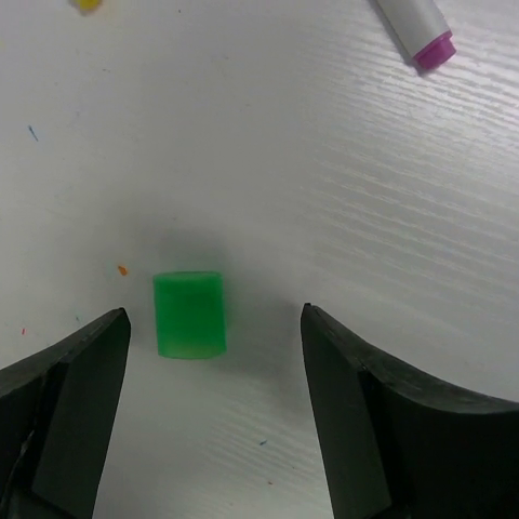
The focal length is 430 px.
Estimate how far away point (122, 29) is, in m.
0.155
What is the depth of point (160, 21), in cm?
15.2
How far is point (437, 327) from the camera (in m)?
0.157
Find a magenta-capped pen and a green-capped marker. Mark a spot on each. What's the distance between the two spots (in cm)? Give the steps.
Magenta-capped pen: at (417, 22), depth ≈ 13.4 cm
Green-capped marker: at (189, 307), depth ≈ 15.8 cm
Gap across the image ≈ 11.9 cm
Depth gap = 15.8 - 13.4 = 2.4 cm
Straight-line distance = √(gap across the image² + depth gap²) = √(11.9² + 2.4²) = 12.1 cm
